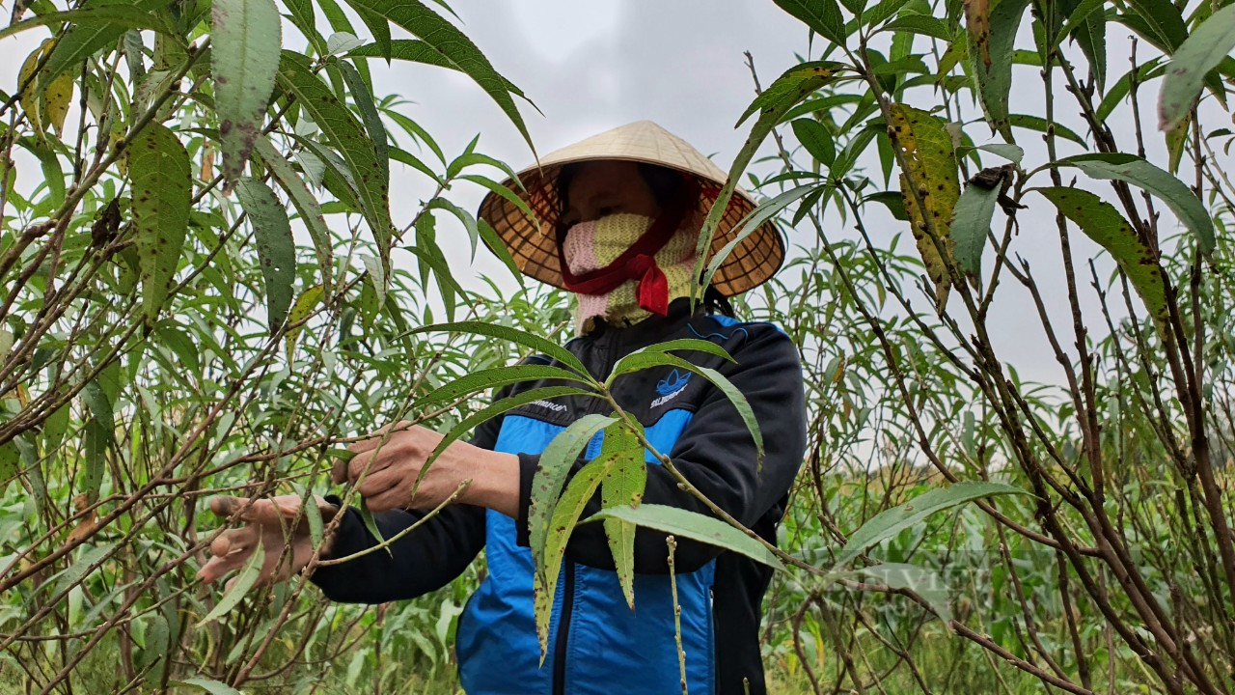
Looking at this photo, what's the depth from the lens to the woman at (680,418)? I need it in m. 1.545 m.
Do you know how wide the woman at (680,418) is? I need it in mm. 471 mm.
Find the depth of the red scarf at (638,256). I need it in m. 1.651 m.
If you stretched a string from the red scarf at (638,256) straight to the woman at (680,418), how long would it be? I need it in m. 0.233 m.
